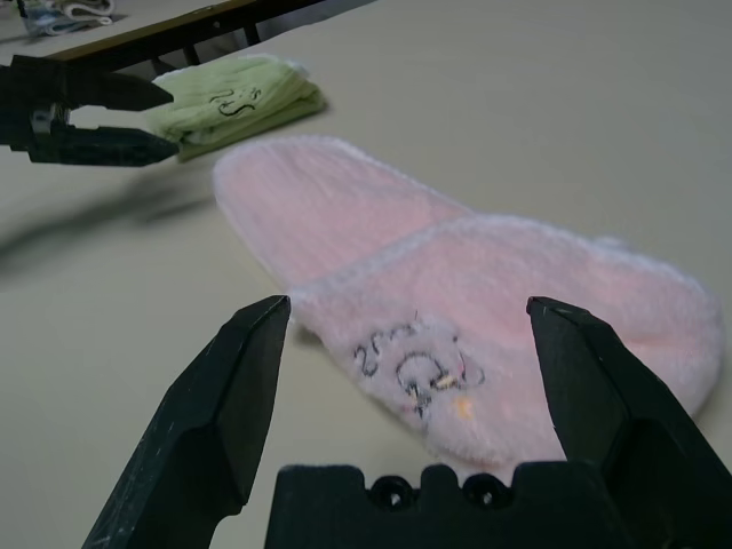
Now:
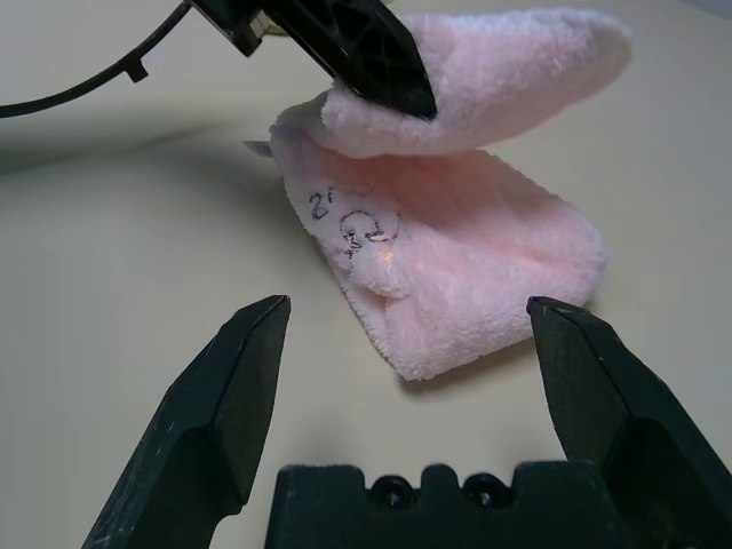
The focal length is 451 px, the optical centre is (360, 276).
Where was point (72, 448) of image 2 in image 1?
out of view
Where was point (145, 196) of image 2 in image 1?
hidden
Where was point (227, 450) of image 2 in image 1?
on the gripper
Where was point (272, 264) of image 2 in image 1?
[335, 430]
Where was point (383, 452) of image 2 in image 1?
out of view
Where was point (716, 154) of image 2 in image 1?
[728, 85]
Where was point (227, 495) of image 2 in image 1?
on the gripper
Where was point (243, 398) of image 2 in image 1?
on the gripper
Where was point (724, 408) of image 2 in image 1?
out of view
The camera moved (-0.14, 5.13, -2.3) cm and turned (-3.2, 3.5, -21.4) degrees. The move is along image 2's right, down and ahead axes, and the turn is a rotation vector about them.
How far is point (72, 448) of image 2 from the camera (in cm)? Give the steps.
Match in image 1: out of view, so can't triangulate
Depth: about 14.5 cm
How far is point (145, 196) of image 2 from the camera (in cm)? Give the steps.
Match in image 1: hidden, so can't triangulate
Depth: about 24.2 cm
